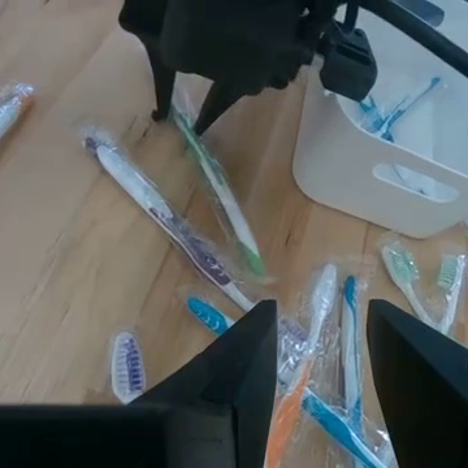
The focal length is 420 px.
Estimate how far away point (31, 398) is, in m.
0.186
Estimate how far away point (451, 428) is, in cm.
6.4
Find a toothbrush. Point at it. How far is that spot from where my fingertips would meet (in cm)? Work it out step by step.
Where the fingertips would meet: at (330, 311), depth ≈ 11.0 cm
Toothbrush: at (212, 169), depth ≈ 27.6 cm
Ahead = object depth - fingertip depth = 27.6 - 11.0 = 16.6 cm
Right of the fingertips ≈ -6.2 cm
Down from the fingertips ≈ -6.4 cm
Total distance = √(ahead² + right² + down²) = √(16.6² + (-6.2)² + (-6.4)²) = 18.8 cm
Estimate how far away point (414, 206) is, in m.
0.275
